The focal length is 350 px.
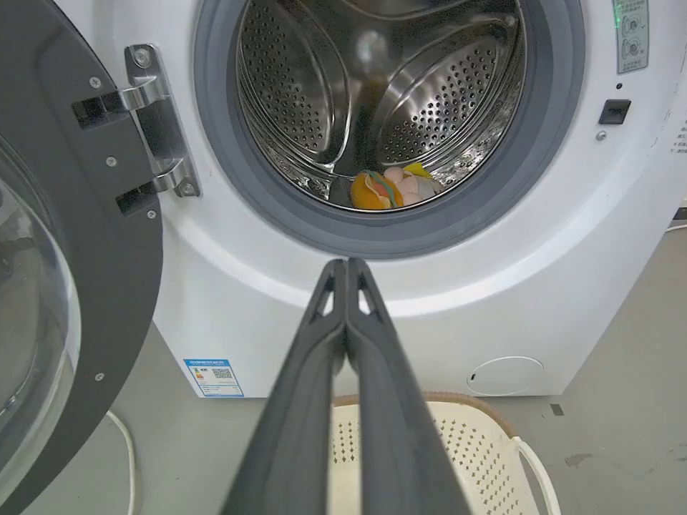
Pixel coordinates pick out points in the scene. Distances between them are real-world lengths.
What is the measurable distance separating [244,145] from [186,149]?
2.16 inches

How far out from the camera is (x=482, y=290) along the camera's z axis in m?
0.425

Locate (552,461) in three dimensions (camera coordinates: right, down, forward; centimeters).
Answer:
(31.9, 31.3, 51.8)

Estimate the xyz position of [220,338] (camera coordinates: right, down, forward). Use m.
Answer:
(-0.173, 0.114, 0.497)

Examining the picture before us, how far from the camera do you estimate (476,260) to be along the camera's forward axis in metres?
0.412

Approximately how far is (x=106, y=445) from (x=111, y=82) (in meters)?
0.591

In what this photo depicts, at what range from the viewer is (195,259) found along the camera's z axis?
15.99 inches

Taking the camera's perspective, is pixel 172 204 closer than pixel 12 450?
No

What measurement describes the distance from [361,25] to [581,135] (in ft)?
1.455

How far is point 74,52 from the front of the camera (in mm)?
232

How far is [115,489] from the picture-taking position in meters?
0.531

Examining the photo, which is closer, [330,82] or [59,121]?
[59,121]

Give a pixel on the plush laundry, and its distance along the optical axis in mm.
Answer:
(391, 189), 574 mm

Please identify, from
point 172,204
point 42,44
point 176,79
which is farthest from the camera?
point 172,204

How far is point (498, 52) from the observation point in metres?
0.587

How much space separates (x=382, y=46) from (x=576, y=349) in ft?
1.930

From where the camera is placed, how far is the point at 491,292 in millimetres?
419

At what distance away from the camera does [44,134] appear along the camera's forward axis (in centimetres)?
23.2
